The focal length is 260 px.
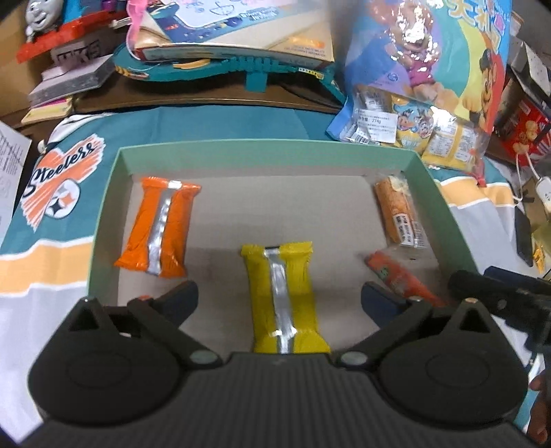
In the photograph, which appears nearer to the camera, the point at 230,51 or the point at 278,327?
the point at 278,327

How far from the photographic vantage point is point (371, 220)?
0.300m

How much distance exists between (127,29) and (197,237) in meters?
0.608

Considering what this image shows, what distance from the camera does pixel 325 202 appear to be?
30.3 centimetres

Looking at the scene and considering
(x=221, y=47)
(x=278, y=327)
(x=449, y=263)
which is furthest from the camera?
(x=221, y=47)

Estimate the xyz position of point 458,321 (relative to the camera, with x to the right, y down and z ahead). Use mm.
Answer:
(63, 35, 68)

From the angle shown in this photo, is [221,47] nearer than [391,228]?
No

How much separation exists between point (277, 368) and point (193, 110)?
0.399m

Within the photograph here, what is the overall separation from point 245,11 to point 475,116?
1.367 ft

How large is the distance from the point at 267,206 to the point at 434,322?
22.5cm

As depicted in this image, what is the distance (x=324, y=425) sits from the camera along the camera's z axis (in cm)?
3.8

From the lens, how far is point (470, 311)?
7.4 cm

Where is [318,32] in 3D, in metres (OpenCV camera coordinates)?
(0.067, -0.309, 0.333)

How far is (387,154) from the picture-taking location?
1.017 ft

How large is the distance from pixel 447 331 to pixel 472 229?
375mm

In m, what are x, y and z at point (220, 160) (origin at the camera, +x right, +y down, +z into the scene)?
(-0.064, -0.067, 0.276)

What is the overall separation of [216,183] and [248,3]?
30.0cm

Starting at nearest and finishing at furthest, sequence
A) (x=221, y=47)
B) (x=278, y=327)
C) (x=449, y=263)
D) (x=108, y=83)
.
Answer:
(x=278, y=327)
(x=449, y=263)
(x=221, y=47)
(x=108, y=83)

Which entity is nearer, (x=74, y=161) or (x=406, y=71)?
(x=74, y=161)

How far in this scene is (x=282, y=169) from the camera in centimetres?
30.6

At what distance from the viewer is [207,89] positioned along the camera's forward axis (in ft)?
1.269

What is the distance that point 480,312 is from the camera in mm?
69

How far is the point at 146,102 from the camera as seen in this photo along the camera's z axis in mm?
354
